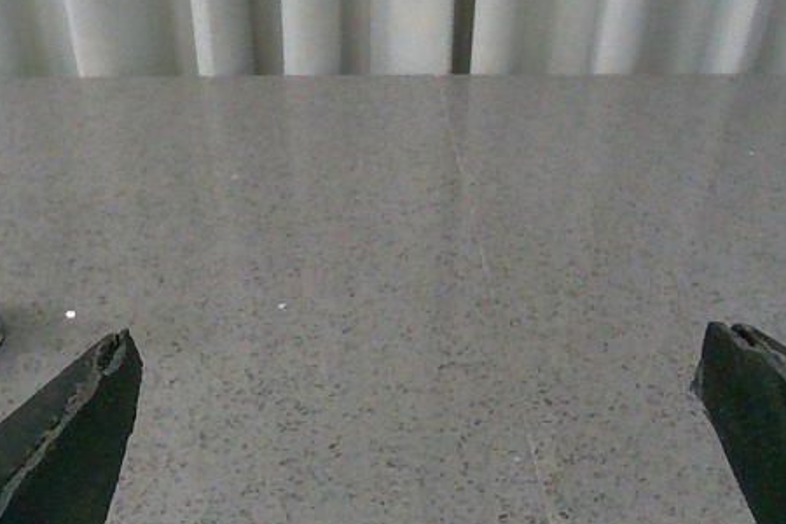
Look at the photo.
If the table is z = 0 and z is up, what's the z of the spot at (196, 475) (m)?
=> 0.000 metres
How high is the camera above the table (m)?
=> 0.227 metres
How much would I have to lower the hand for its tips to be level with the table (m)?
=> 0.158 metres
